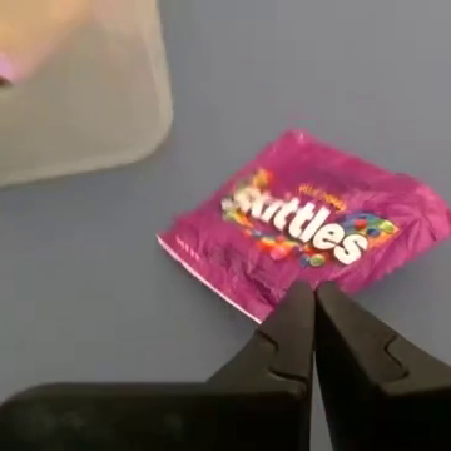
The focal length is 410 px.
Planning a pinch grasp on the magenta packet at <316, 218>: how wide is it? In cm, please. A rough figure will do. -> 7 cm
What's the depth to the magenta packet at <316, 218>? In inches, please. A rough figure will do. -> 5 in
